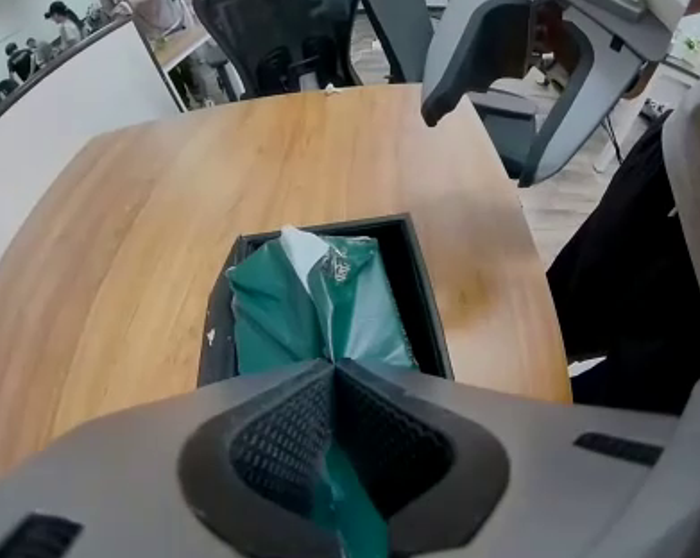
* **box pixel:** (426,299)
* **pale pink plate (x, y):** not found
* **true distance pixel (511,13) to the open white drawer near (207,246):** open white drawer not visible
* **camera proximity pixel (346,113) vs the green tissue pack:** the green tissue pack
